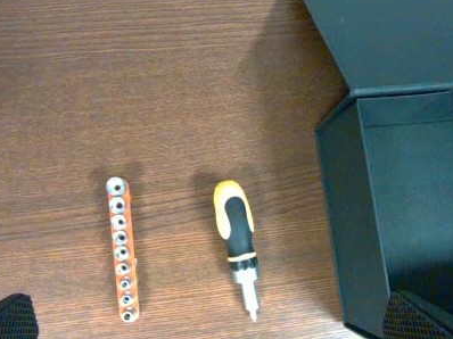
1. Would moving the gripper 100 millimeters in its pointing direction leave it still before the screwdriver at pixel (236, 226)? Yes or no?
yes
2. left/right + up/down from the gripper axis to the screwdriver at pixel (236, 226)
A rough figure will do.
right 2 centimeters, then down 9 centimeters
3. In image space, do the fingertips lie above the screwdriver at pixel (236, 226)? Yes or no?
no
